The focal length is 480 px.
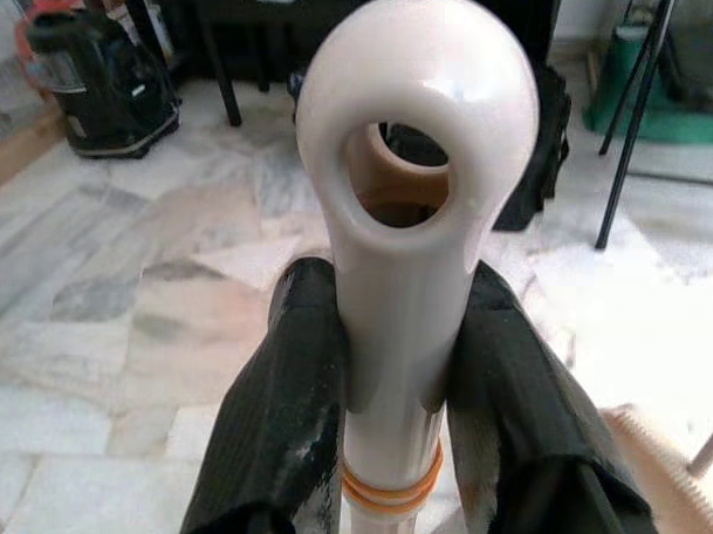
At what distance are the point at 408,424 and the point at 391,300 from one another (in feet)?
0.113

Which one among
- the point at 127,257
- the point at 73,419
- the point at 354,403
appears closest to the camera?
the point at 354,403

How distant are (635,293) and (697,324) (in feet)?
0.439

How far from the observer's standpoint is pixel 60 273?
3.906 ft

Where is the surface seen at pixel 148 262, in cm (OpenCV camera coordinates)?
(-53.2, -1.0, 120.0)

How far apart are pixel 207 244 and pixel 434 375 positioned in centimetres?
122.9

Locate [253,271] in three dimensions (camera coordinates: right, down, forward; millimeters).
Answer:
(-255, 11, 1166)

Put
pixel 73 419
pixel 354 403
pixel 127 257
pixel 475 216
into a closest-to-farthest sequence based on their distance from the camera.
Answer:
pixel 475 216, pixel 354 403, pixel 73 419, pixel 127 257

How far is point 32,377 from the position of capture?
98.7cm

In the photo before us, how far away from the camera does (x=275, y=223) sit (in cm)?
128.5

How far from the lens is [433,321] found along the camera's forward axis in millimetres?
70

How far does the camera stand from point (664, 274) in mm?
1118

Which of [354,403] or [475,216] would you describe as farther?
[354,403]

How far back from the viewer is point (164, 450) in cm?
88.0

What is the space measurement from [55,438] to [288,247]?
25.21 inches

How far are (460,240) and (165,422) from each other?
984 millimetres

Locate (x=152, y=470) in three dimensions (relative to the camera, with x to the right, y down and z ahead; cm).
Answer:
(-37.4, 37.3, 85.8)

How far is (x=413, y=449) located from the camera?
3.81 inches

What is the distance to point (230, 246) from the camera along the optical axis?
1231 mm

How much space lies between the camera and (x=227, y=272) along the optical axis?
1167mm

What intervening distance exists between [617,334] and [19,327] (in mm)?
1341

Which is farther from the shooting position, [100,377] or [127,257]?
[127,257]

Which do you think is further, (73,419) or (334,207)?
(73,419)
